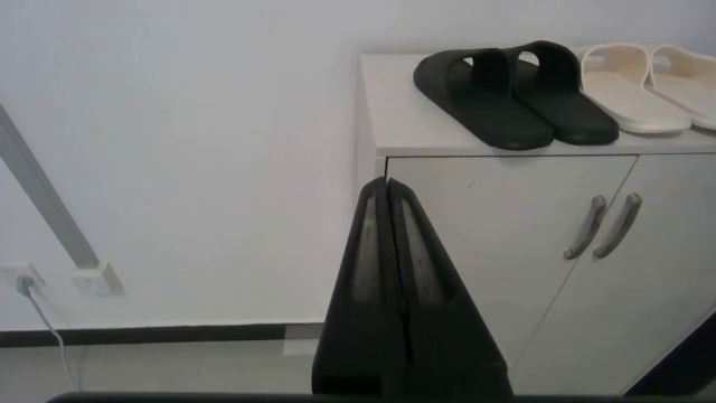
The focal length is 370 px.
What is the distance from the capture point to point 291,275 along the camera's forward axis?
2.419 feet

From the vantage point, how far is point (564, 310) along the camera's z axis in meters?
0.450

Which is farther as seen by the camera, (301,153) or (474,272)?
(301,153)

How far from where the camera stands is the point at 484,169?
0.300 metres

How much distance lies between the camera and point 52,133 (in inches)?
20.49

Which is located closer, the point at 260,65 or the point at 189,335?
the point at 260,65

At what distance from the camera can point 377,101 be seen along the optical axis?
0.349 m

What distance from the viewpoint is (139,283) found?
726mm

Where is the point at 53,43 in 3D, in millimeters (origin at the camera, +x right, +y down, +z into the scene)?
(-374, -202, 450)

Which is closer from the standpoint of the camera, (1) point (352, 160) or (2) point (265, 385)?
(1) point (352, 160)

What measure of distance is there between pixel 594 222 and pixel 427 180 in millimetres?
177

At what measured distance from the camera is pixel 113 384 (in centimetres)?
76.7

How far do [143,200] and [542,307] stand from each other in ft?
2.018

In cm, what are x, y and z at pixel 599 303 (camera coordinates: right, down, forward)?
(30.5, 12.2, 44.6)

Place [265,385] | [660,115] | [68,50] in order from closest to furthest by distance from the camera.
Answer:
[660,115] → [68,50] → [265,385]

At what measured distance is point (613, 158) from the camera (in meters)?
0.307

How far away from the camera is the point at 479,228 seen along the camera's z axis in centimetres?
34.5

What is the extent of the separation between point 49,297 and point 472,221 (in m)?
0.845

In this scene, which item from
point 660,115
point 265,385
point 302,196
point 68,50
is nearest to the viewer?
point 660,115

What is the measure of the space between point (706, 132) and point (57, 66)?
28.70 inches

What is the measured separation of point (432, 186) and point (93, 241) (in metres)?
0.637

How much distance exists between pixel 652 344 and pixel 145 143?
2.618ft

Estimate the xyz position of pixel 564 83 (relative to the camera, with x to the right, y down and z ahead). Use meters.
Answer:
(0.211, -0.122, 0.360)
